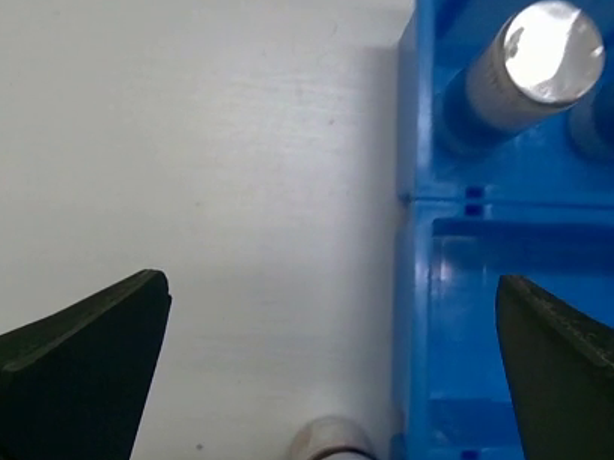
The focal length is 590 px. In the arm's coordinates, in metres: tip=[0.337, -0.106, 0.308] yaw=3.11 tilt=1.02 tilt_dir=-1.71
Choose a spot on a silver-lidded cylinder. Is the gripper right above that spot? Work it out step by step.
Silver-lidded cylinder: at (544, 60)
Where the gripper would land: (278, 291)
Offset right in the image ≈ 0.131 m
Offset up in the image ≈ 0.122 m
Image right, in the arm's axes = (cos(yaw), sin(yaw)) = (cos(3.11), sin(3.11)) = (-1.000, 0.032)
Image up, in the arm's axes = (-sin(yaw), cos(yaw)) = (-0.032, -1.000)
Move = offset right * image right + offset up * image up = 0.131 * (-1.000, 0.032) + 0.122 * (-0.032, -1.000) = (-0.135, -0.118) m
Target = tip + move = (0.337, -0.106) + (-0.135, -0.118) = (0.202, -0.224) m
Distance to move = sqrt((-0.135)^2 + (-0.118)^2) = 0.179 m
Lined up (within 0.02 m)? 0.179 >= 0.02, so no
